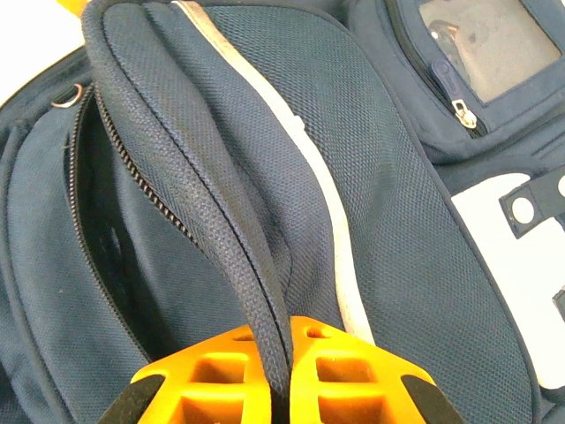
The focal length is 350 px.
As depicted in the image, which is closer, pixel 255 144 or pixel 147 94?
pixel 147 94

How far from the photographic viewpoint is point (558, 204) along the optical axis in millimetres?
197

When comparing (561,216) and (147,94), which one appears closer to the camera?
(147,94)

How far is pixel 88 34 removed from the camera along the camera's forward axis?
0.072m

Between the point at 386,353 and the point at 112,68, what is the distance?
8.0 cm

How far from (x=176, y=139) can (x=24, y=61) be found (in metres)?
0.231

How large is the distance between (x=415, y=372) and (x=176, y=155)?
6.1 cm

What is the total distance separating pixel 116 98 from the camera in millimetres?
70

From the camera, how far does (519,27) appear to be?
0.767 ft

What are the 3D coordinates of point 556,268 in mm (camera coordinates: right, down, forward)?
(151, 32, 188)

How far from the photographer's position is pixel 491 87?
0.214 metres

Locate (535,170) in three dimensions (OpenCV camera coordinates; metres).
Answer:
(0.151, -0.024, 0.204)

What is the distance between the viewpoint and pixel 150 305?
12.1 centimetres

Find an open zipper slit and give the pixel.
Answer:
(93,238)

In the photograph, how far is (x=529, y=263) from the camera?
186mm

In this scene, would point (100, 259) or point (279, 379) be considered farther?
point (100, 259)

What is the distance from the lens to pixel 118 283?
0.402 ft

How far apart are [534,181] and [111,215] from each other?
0.219 metres
